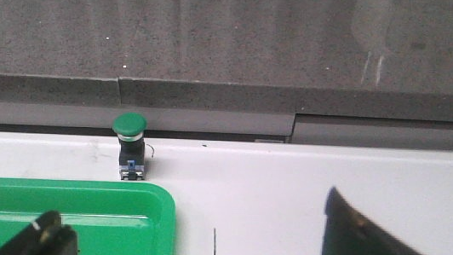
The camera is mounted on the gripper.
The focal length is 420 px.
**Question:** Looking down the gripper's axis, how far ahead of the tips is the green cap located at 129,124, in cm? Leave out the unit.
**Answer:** 34.8

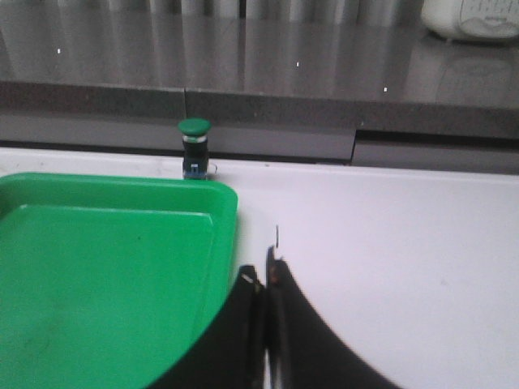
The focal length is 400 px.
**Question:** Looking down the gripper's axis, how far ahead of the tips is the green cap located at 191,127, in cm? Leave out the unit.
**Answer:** 35.5

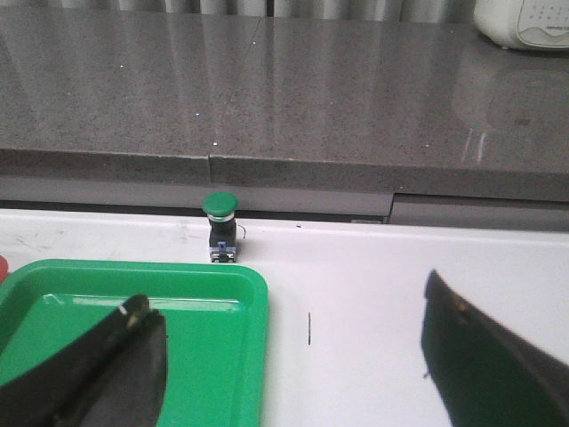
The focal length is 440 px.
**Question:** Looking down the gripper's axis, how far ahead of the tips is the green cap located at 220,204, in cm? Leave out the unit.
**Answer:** 34.8

